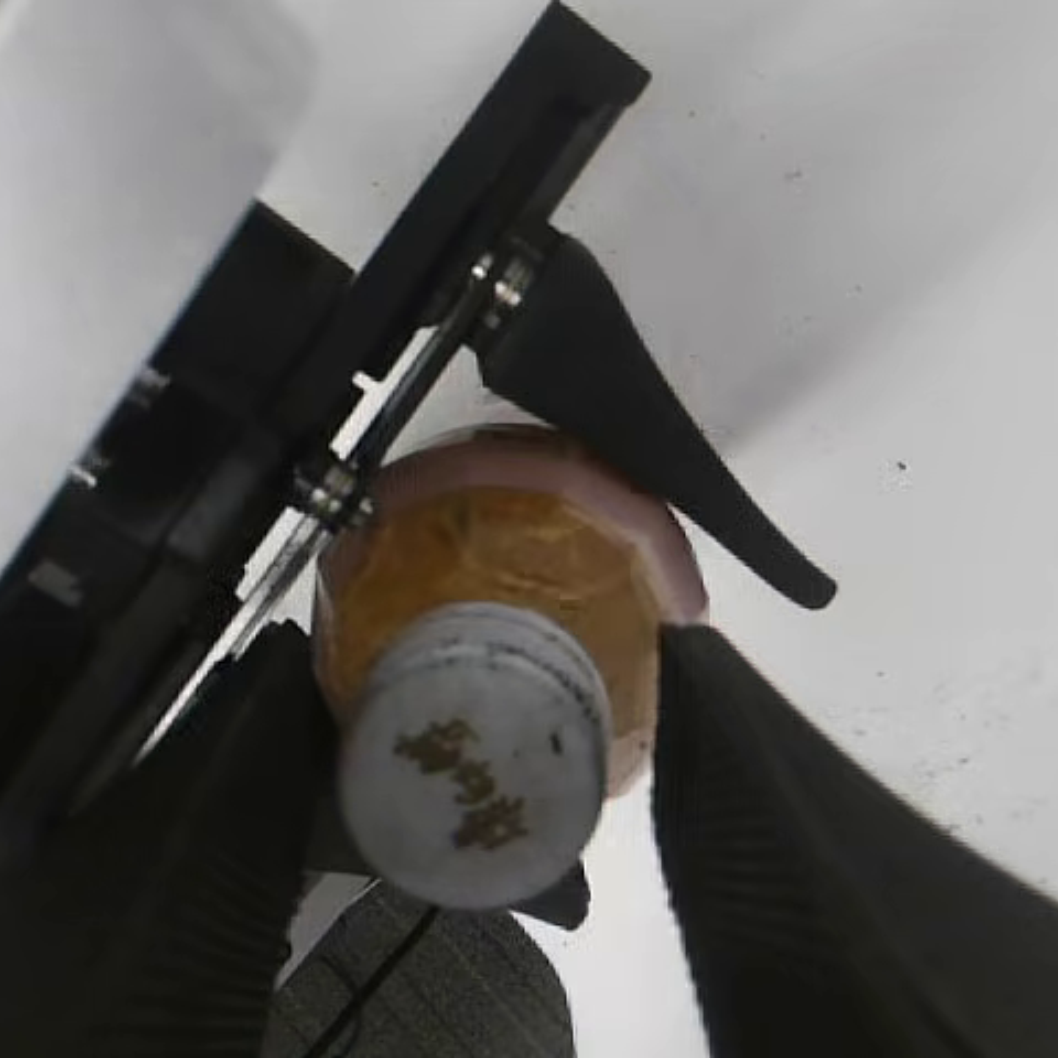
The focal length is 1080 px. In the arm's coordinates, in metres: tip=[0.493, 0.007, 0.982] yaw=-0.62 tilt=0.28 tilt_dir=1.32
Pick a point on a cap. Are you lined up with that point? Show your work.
Cap: at (472, 757)
Going straight down, the gripper lands at: (485, 715)
Gap right in the image ≈ 0.000 m
Gap up in the image ≈ -0.001 m
Image right, in the arm's axes = (cos(yaw), sin(yaw)) = (cos(-0.62), sin(-0.62)) = (0.814, -0.581)
Image up, in the arm's axes = (-sin(yaw), cos(yaw)) = (0.581, 0.814)
Move = gap right * image right + gap up * image up = 0.000 * (0.814, -0.581) + (-0.001) * (0.581, 0.814) = (-0.001, -0.001) m
Target = tip + move = (0.493, 0.007) + (-0.001, -0.001) = (0.492, 0.006) m
Length of the move = sqrt((-0.001)^2 + (-0.001)^2) = 0.001 m
Lined up (within 0.02 m)? 0.001 < 0.02, so yes
